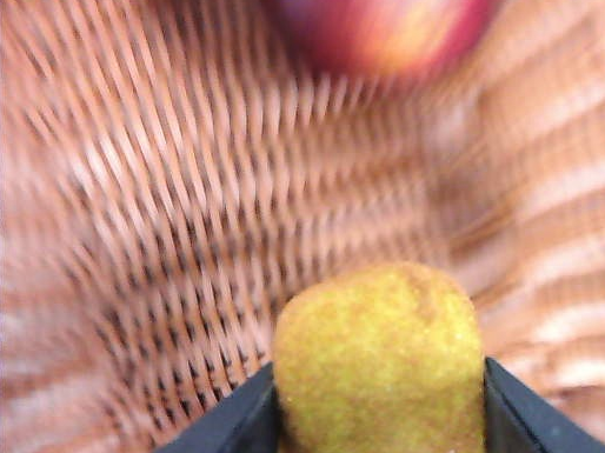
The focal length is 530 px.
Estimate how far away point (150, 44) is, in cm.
17.4
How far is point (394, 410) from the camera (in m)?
0.109
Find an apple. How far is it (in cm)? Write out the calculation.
Pixel: (381, 13)
Edge pixels: (283, 22), (486, 22)
Span in the image = 486 - 283 = 203 px
Physical span: about 5.6 cm
Depth = focal length * physical span / span in the image = 530 * 5.6 / 203 = 14.6 cm
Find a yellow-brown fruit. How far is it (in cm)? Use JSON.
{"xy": [381, 393], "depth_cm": 10.9}
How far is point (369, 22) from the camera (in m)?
0.135
